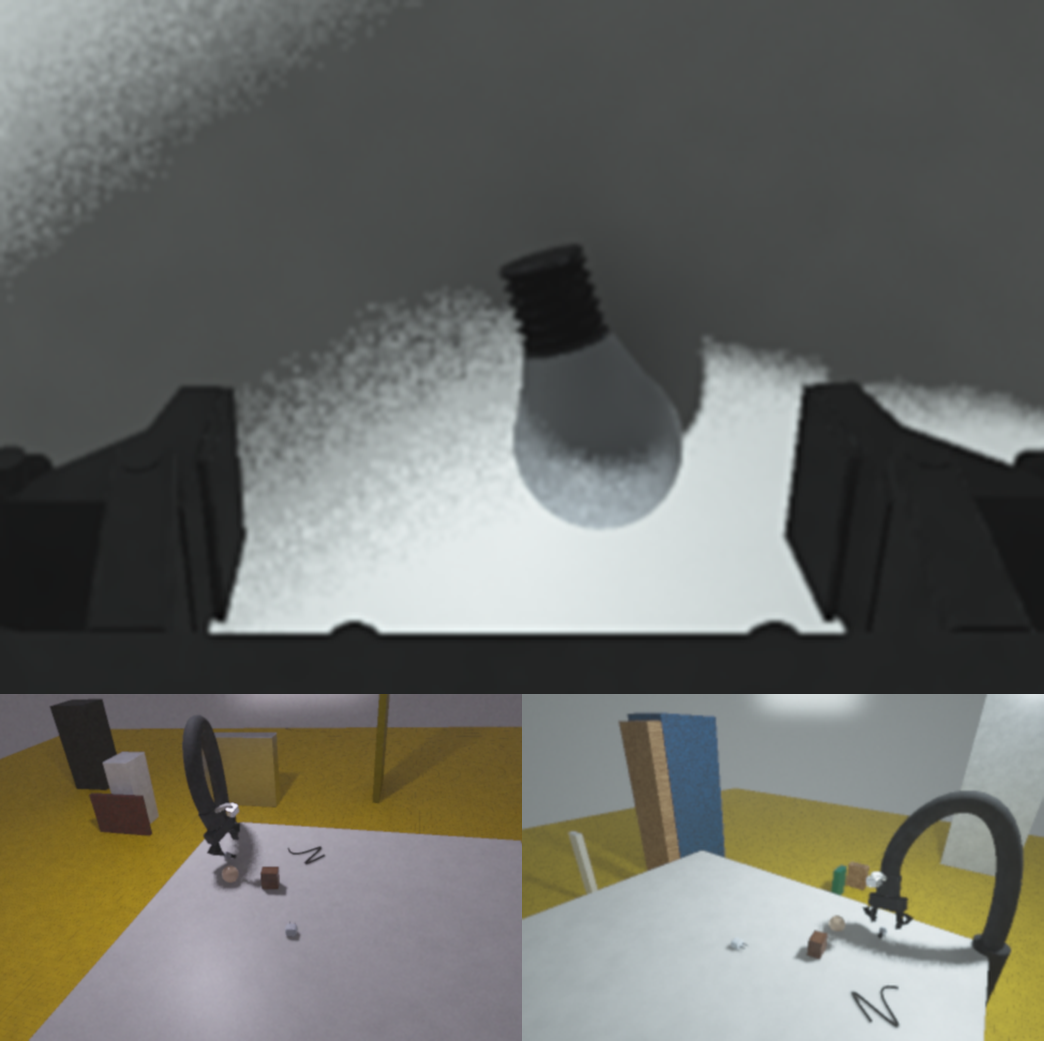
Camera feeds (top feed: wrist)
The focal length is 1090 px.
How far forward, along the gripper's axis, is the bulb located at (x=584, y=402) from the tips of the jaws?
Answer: Close to 0.016m.
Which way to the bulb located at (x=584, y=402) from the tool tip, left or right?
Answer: Right!
